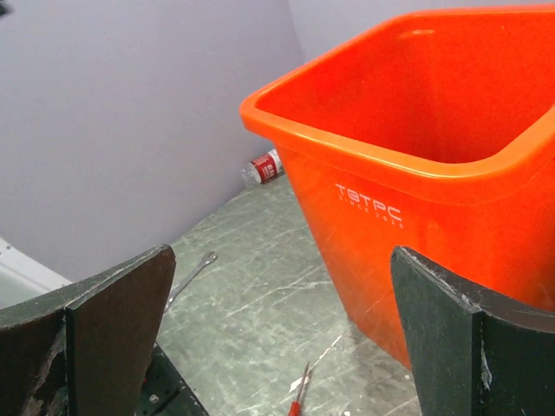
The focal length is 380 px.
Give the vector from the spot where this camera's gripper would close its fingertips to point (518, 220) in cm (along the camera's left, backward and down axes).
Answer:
(-17.9, -12.2, -0.9)

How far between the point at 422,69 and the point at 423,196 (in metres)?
0.348

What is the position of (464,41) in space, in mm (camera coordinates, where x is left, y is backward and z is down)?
(-228, -443, -203)

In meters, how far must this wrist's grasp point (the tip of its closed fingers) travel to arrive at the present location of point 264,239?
0.679

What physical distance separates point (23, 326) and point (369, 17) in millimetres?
900

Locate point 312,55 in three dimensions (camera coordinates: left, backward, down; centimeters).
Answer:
(-9.6, -100.9, -41.3)

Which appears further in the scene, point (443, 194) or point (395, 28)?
point (395, 28)

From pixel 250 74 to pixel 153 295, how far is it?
90.2 centimetres

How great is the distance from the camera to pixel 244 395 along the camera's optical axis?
0.559 metres

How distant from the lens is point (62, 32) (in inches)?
27.25

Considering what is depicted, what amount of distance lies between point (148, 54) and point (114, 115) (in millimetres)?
146

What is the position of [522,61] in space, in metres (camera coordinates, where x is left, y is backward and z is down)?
(-0.273, -0.401, -0.164)

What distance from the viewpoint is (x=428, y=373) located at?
0.348 ft

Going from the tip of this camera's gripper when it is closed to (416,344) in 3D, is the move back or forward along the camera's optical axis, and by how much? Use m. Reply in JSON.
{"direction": "back", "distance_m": 0.033}

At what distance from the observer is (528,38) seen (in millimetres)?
385

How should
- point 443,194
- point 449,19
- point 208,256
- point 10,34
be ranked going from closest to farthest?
1. point 443,194
2. point 449,19
3. point 10,34
4. point 208,256

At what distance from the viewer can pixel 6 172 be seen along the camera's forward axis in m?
0.701

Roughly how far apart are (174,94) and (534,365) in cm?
88.2

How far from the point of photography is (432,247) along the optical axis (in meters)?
0.287

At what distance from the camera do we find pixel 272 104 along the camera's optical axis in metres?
0.424

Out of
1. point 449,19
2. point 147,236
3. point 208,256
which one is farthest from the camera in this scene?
point 147,236

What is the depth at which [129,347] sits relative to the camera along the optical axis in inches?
4.45

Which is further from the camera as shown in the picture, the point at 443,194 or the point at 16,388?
the point at 443,194

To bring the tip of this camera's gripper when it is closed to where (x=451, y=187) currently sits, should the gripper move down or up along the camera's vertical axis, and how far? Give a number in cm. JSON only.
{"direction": "up", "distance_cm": 3.0}

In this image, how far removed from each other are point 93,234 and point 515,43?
823mm

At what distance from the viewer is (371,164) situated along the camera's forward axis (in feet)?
0.829

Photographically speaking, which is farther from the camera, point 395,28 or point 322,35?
point 322,35
